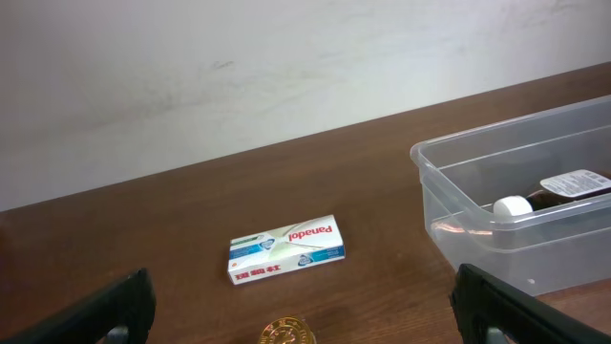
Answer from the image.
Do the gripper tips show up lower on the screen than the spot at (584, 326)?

No.

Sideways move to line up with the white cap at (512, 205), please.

Right by 19.1 cm.

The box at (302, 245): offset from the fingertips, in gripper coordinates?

Left by 0.5 cm, down by 14.0 cm, forward by 18.9 cm.

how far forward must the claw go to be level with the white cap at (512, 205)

17.3 cm.

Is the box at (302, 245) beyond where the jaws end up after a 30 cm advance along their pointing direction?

No.

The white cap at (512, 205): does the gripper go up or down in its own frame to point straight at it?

Down.

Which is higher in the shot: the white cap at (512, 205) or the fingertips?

The white cap at (512, 205).

